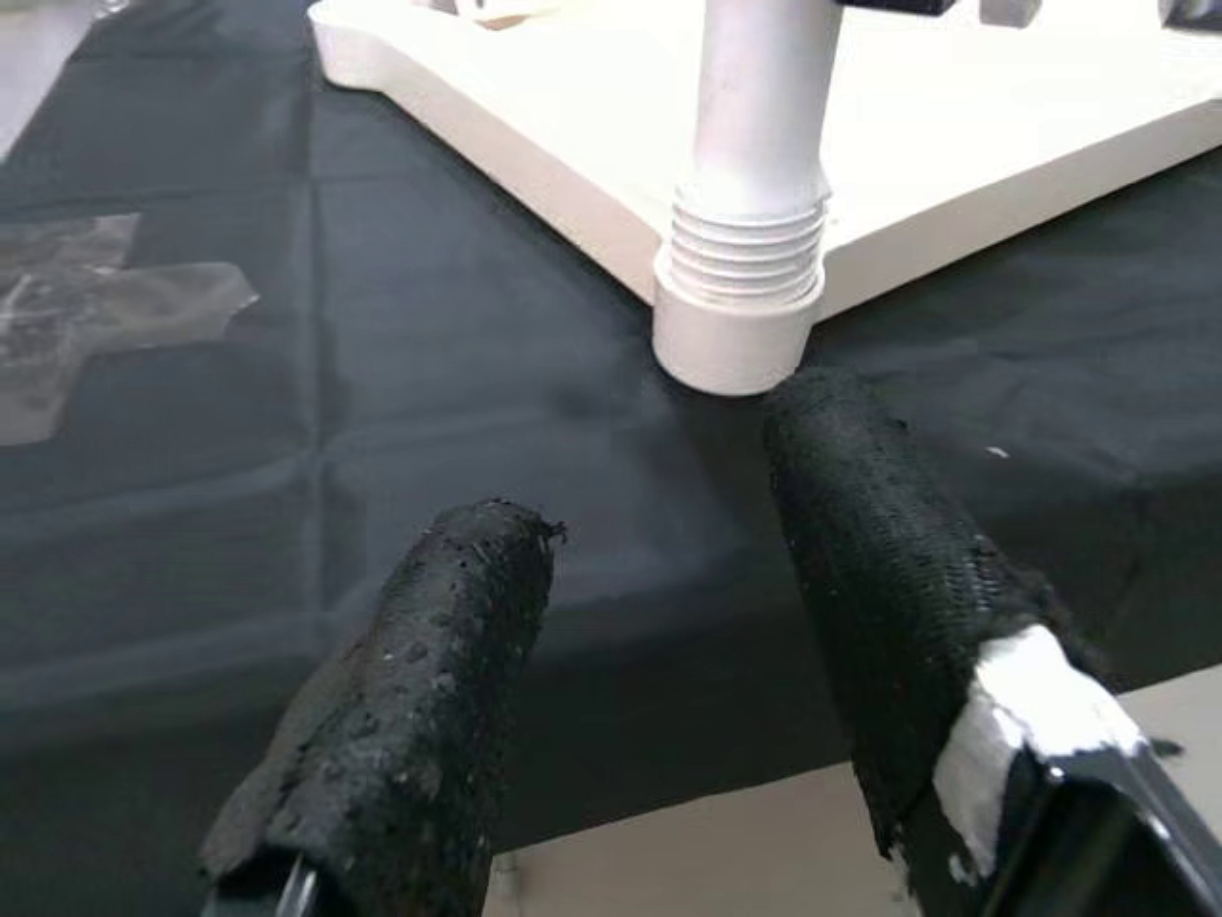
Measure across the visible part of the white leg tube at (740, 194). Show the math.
Real span ≈ 3.9 cm
Edge pixels: (677, 191), (826, 200)
Span in pixels = √((826 - 677)² + (200 - 191)²) = 149 px
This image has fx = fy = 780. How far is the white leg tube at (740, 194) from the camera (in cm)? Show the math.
Depth = focal length · real span / span in pixels = 780 · 3.9 / 149 = 20.4 cm
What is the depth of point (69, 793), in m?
0.17
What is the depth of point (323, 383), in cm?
24.0
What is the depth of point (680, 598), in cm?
19.0
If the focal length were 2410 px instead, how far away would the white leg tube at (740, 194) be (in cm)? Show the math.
Depth = focal length · real span / span in pixels = 2410 · 3.9 / 149 = 63.1 cm
